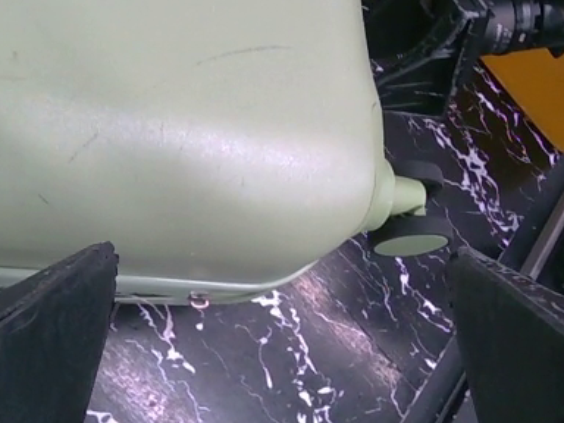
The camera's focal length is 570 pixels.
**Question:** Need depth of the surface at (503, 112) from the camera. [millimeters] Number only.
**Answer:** 738

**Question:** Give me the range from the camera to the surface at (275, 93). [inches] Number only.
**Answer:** 11.1

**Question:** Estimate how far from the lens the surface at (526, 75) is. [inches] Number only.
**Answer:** 28.1

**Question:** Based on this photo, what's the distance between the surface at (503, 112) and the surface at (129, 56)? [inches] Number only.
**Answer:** 23.9

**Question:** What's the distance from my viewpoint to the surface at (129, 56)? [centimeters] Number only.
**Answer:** 25.0

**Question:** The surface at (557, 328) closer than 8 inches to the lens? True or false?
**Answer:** True

